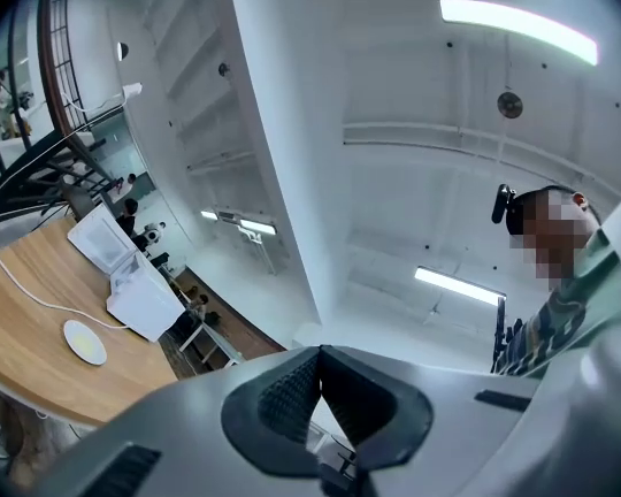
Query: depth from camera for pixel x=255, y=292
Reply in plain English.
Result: The distance between the lens and pixel x=255, y=292 is 167.4 in.
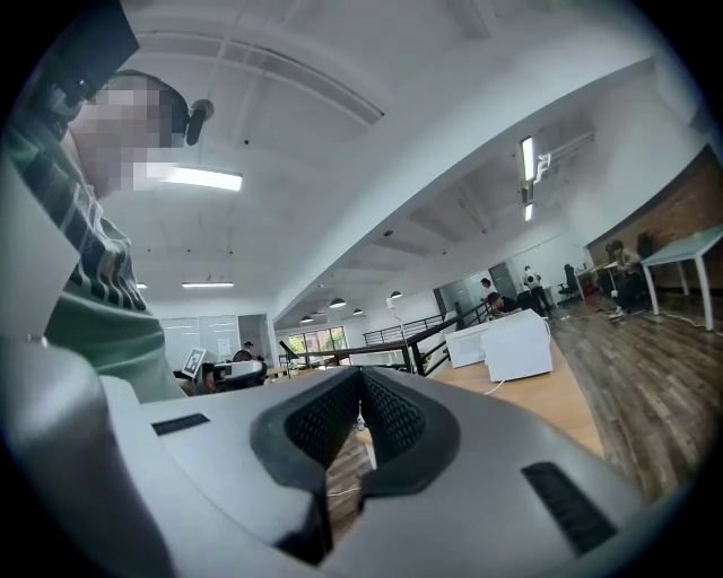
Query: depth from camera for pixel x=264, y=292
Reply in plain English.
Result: The distance between the lens and pixel x=264, y=292 is 201.7 in.
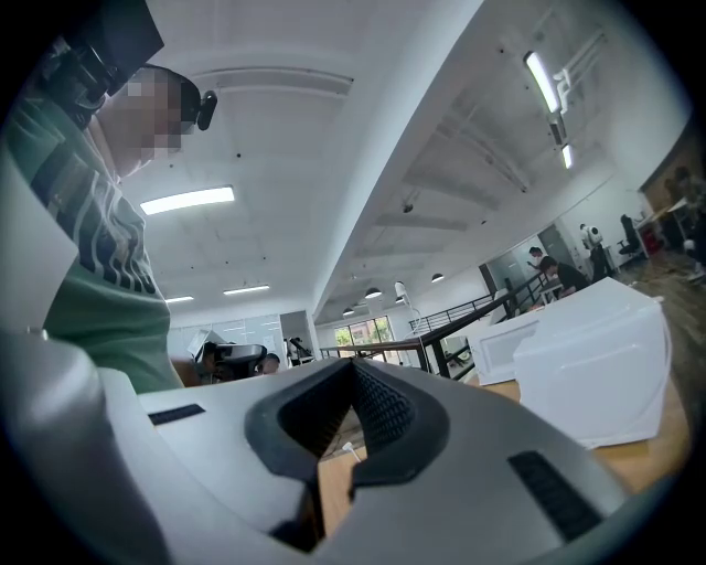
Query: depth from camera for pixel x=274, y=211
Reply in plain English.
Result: The distance between the lens and pixel x=274, y=211 is 117.2 in.
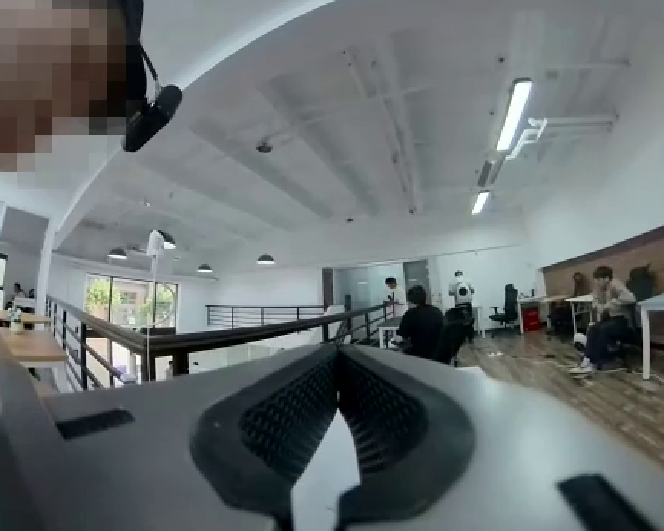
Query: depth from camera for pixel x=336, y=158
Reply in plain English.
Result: The distance between the lens and pixel x=336, y=158 is 151.5 in.
